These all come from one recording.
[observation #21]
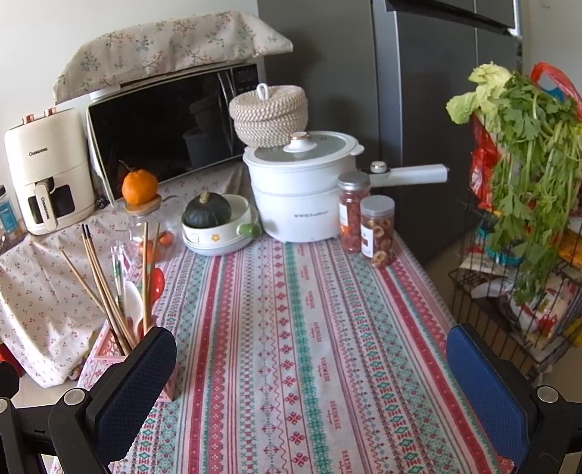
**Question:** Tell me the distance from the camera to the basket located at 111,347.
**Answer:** Its depth is about 36.3 cm.

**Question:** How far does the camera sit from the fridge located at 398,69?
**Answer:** Maybe 62.6 cm.

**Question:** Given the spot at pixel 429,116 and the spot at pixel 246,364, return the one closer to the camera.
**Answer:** The spot at pixel 246,364, it seems.

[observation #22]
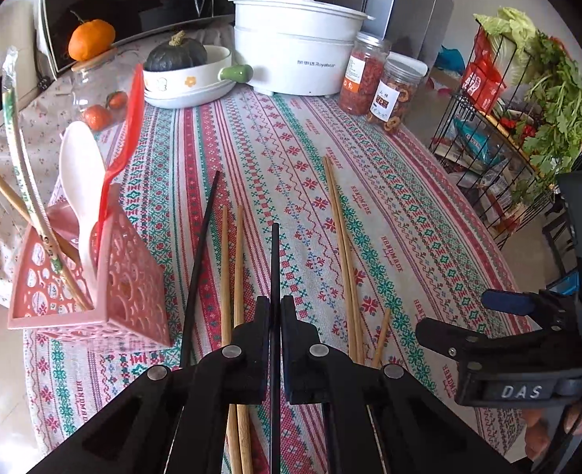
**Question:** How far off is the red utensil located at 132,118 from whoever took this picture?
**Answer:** 6.9 cm from the camera.

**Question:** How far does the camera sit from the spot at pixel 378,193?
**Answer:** About 27.4 cm from the camera.

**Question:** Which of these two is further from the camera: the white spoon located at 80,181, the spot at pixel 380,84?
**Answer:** That's the spot at pixel 380,84.

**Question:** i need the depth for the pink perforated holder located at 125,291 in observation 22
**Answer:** Close to 10.5 cm.

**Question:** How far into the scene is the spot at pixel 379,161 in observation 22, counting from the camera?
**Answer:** That's 31.0 cm.

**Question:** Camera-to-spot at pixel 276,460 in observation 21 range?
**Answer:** Roughly 29.5 cm.

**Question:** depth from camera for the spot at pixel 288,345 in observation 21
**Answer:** The spot at pixel 288,345 in observation 21 sits about 44.8 cm away.

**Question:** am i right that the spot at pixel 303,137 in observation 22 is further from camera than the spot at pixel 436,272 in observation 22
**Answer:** Yes

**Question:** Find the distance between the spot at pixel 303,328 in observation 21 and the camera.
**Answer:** Estimated at 47.5 cm.

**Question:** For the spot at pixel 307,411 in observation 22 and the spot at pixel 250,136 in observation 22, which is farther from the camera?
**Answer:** It's the spot at pixel 250,136 in observation 22.

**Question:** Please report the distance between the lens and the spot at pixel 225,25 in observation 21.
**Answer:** Approximately 65.6 cm.

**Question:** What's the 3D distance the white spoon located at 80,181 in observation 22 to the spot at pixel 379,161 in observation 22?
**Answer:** About 33.0 cm apart.

